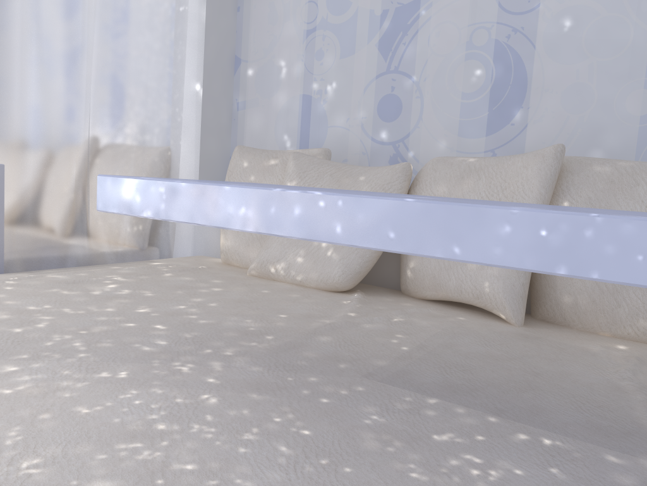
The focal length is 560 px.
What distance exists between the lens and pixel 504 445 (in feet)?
2.68

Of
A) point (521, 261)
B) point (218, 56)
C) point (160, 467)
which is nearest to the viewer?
point (521, 261)

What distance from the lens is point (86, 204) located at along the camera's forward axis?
2.17 metres

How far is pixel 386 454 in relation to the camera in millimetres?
760

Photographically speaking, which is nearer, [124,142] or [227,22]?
[124,142]

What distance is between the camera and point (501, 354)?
4.14 ft

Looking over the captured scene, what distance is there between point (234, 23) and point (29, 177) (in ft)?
3.95

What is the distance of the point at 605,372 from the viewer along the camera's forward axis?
1195 millimetres

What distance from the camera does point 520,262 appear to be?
0.59 meters

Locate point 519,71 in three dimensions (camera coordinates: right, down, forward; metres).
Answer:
(0.68, -0.59, 1.95)

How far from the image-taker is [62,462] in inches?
26.1

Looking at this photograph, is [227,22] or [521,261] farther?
[227,22]

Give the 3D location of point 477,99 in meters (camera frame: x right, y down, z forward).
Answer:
(0.56, -0.52, 2.04)

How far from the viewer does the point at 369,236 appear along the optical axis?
2.27 ft

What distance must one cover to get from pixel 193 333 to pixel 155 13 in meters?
1.67

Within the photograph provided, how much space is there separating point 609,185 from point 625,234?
114 cm

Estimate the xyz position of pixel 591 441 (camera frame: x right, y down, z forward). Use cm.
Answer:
(41, 30, 85)

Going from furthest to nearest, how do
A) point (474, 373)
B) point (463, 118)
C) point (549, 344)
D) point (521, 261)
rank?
point (463, 118), point (549, 344), point (474, 373), point (521, 261)

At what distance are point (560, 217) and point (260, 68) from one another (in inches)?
87.9

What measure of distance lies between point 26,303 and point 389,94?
4.90 ft

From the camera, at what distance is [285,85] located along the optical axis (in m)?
2.52

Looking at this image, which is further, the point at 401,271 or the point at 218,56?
the point at 218,56

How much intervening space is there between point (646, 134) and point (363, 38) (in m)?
1.12
